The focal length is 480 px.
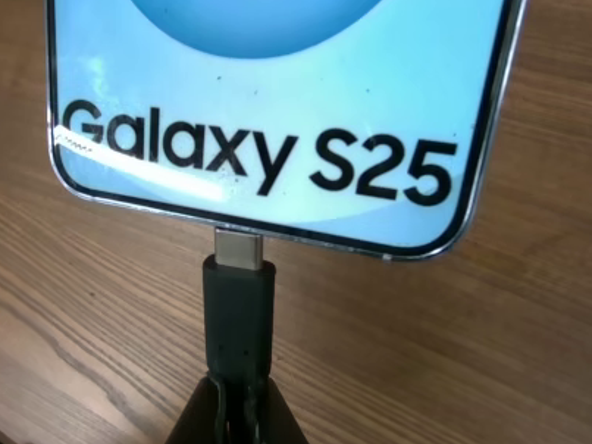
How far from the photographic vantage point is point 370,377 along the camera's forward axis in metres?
0.391

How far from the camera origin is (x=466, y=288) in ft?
1.264

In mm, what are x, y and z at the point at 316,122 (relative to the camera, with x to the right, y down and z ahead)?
(3, -14, 69)

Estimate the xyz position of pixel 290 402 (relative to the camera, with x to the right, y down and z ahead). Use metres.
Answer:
(-0.006, 0.151, 0.402)

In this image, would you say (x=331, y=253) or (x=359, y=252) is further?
(x=331, y=253)

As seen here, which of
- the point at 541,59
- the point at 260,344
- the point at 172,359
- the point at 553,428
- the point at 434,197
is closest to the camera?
the point at 434,197

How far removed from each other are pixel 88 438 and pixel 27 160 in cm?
30.2

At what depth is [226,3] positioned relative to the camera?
0.226 feet

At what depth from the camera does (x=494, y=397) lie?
1.216 feet

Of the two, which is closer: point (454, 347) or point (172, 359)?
point (454, 347)

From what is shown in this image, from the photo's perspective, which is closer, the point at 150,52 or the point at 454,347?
the point at 150,52

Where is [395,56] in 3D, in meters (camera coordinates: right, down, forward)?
(0.013, -0.022, 0.064)

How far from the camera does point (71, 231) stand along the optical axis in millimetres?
473

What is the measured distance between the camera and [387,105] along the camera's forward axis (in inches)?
2.60

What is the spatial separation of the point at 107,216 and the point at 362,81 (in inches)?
17.61

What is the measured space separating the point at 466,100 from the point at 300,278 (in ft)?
1.170

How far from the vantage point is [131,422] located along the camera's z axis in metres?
0.431

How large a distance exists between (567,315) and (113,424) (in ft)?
1.294

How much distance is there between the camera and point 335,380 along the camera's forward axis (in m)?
0.396

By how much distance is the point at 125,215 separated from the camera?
18.15 inches

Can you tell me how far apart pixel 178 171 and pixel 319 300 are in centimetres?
34.2

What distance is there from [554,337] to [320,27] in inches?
14.55

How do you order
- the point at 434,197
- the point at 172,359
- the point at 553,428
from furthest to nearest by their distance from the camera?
the point at 172,359, the point at 553,428, the point at 434,197
